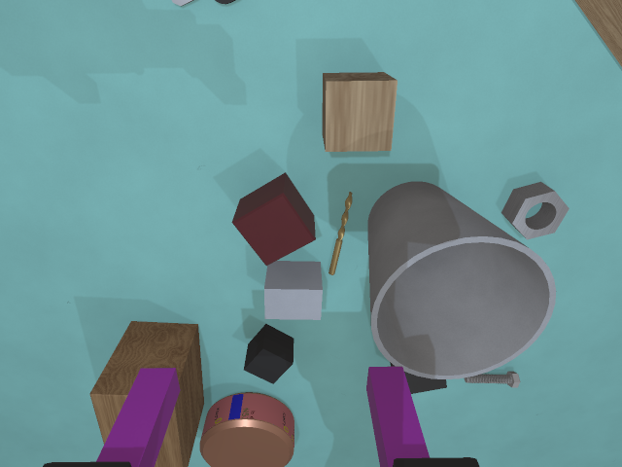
Determine whether the block at <293, 290> is located at a distance greater than 20 inches from the camera. Return a boolean.

False

Along the viewing direction, how far away is the nut at <542, 217>? [inches] Write numbers in words.

Eleven inches.

From where this photo was taken, how far away is the cube at <275, 220>? [inches] Write numbers in words.

Nine inches.

Measure how far the cube at <275, 220> and the nut at <542, 217> are from each other. [inches] Write numbers in words.

Seven inches.

How far is the spot at pixel <175, 75> located from the spot at pixel <467, 349>? [inches] Write numbers in words.

Nine inches.

dist the block at <293, 290> to the cup at <451, 287>? [inches] Write numbers in words.

Four inches.

